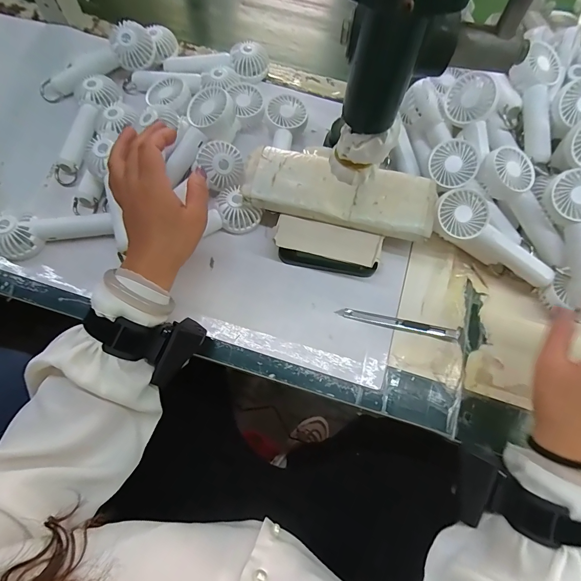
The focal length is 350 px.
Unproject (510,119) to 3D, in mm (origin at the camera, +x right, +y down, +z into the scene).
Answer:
(274, -213, 433)

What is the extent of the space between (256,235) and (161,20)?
36.27 inches

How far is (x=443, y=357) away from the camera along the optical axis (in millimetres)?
384

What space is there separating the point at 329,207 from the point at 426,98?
0.617 ft

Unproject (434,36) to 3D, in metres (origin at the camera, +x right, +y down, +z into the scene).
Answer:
(0.096, -0.170, 0.232)

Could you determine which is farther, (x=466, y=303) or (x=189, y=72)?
(x=189, y=72)

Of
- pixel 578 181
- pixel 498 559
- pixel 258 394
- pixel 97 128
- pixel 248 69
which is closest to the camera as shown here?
pixel 498 559

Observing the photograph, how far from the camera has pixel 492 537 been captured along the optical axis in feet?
1.002

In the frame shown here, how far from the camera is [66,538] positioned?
208 millimetres

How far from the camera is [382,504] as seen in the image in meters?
0.472

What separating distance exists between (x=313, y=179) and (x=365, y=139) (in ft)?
0.357

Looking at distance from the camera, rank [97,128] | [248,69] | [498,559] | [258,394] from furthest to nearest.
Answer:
1. [258,394]
2. [248,69]
3. [97,128]
4. [498,559]

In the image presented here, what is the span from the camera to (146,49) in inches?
18.95

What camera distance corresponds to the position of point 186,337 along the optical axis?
1.123 ft

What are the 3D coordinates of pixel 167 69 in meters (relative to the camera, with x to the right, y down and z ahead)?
(-0.177, -0.317, 0.499)

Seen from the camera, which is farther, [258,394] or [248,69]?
[258,394]

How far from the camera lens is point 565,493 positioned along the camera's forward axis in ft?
0.896

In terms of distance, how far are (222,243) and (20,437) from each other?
0.266 m

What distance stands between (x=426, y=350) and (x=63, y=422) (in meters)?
0.361

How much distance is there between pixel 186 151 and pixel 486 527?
1.647 feet

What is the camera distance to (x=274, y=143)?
17.82 inches

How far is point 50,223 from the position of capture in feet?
1.297

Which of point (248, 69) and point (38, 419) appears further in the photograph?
point (248, 69)
